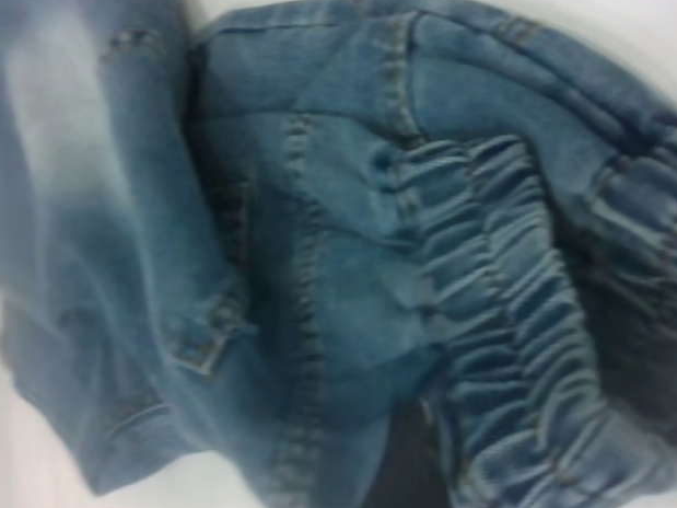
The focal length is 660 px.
The spot at pixel x=646, y=97 and the spot at pixel x=441, y=50: which one is nearer to the camera?
Answer: the spot at pixel x=646, y=97
Guess how far the spot at pixel x=438, y=16 is from the lens.
Answer: about 9.6 in
quick check: the spot at pixel x=243, y=16 or the spot at pixel x=296, y=168 closer to cam?
Answer: the spot at pixel x=296, y=168
What's the distance to the spot at pixel x=375, y=104 from the camera position?
Answer: about 10.0 in
how far the spot at pixel x=375, y=104 from the spot at pixel x=296, y=168
Answer: about 1.6 in
Give the 3D distance separating the spot at pixel x=441, y=50 and the spot at pixel x=646, y=97.
Answer: about 2.8 in
